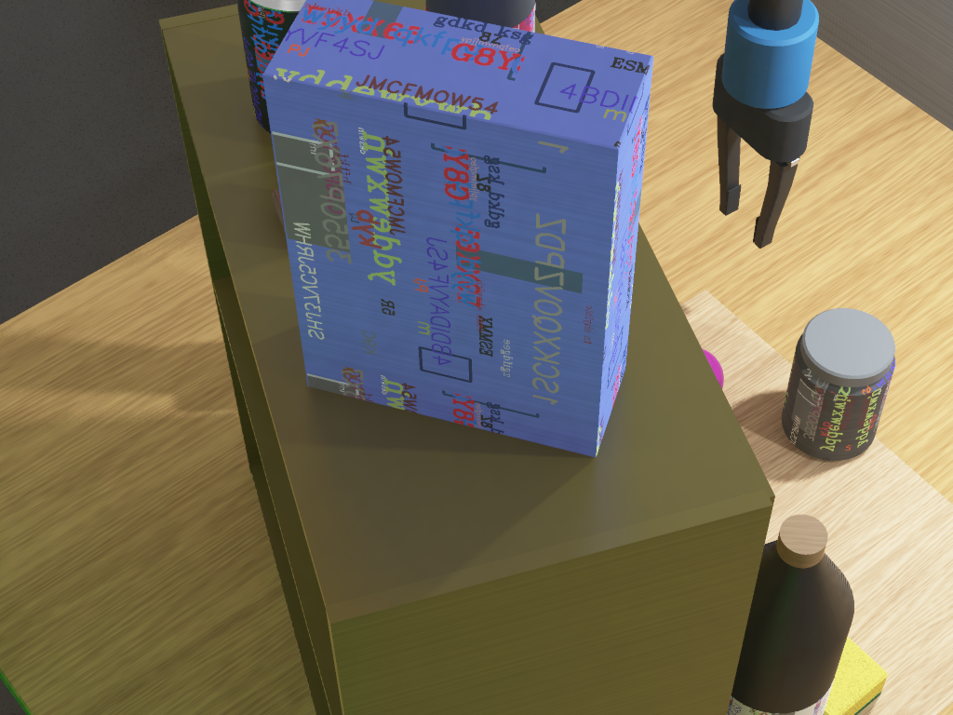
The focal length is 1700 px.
> Tell me the distance from the viewpoint to the point at (644, 276). [centimetres] Return JSON.
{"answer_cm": 95}
> Of the jar at (838, 384) and the bottle at (793, 626), which has the smaller depth? Return JSON.
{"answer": "bottle"}
> How far is the box at (461, 214) from where the picture was taken (centimetres)? Return JSON.
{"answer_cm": 77}
> Say which is nearer to the lens: the point at (702, 20) or the point at (830, 386). Return JSON.
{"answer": "point at (830, 386)"}
